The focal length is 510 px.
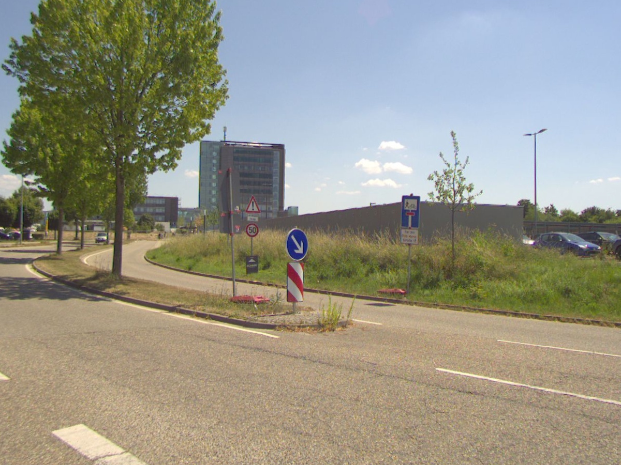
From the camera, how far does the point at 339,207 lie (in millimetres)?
29545

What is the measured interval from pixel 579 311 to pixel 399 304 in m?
4.25

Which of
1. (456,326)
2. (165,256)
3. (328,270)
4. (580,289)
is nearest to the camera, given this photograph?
(456,326)

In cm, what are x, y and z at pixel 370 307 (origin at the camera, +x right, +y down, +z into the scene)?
(150, 182, 1317)

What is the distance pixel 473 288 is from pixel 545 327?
4.07 m

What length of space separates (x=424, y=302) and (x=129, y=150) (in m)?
9.86

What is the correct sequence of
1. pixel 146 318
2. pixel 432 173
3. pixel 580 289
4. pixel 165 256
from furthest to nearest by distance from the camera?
pixel 165 256
pixel 432 173
pixel 580 289
pixel 146 318

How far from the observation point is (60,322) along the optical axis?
808cm

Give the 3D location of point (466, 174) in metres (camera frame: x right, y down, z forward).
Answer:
(4.90, -1.76, 16.69)

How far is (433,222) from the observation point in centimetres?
2170

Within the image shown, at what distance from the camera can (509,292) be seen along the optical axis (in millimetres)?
14386

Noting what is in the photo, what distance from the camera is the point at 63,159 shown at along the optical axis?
82.6 ft

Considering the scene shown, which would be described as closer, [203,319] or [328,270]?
[203,319]

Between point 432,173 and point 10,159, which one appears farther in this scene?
point 10,159

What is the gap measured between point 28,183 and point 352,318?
77.9ft

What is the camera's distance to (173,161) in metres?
14.8

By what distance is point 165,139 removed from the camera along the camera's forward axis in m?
14.0

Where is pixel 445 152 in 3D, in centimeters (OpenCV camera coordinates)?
(438, -253, 1717)

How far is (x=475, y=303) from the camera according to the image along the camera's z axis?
13916 millimetres

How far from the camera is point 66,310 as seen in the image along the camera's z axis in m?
9.47

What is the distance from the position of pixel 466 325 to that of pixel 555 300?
13.6 ft

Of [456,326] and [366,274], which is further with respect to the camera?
[366,274]

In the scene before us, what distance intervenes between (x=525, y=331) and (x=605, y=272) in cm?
574
